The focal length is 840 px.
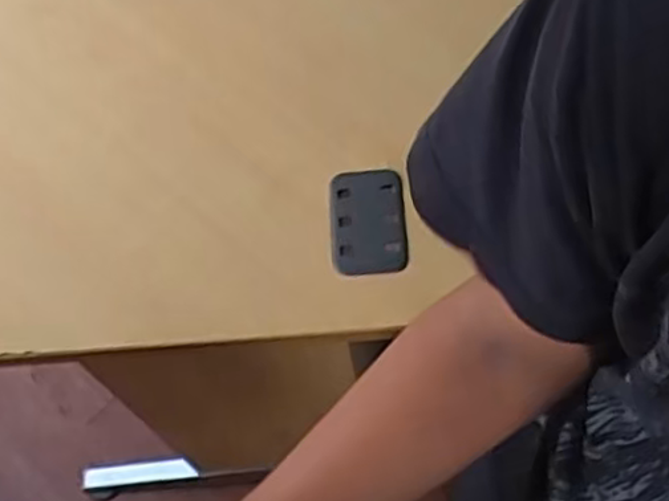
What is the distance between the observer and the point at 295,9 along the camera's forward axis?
40.71 inches

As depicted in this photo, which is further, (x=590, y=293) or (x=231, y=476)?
(x=231, y=476)

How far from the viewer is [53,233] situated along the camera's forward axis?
2.647 feet

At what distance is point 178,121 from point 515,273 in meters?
0.59

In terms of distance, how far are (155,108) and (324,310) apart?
12.57 inches

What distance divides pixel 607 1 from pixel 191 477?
1310mm

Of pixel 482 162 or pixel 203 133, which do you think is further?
pixel 203 133

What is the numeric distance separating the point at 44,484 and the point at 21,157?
0.90 metres

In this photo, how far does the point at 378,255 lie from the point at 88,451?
3.290 ft

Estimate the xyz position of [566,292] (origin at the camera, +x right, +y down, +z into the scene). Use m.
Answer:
(0.095, 0.017, 0.343)

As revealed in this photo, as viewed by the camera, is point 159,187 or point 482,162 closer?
point 482,162

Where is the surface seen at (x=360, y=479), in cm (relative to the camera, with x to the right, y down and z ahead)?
(1.5, 13.3, 49.3)

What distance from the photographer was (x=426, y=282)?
2.473 feet

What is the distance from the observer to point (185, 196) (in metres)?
0.83

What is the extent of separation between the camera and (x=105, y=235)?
2.635 ft

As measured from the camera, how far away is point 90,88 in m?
0.92

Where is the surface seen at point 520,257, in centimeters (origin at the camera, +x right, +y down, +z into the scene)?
(8.1, 0.3, 36.4)

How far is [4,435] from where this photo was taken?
157.6 cm

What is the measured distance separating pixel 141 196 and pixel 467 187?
1.742 feet

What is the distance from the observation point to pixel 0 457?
61.69 inches

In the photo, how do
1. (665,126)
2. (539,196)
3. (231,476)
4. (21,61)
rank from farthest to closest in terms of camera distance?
(231,476) → (21,61) → (539,196) → (665,126)

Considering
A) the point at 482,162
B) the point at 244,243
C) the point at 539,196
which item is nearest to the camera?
the point at 539,196

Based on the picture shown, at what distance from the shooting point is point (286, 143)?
893 millimetres
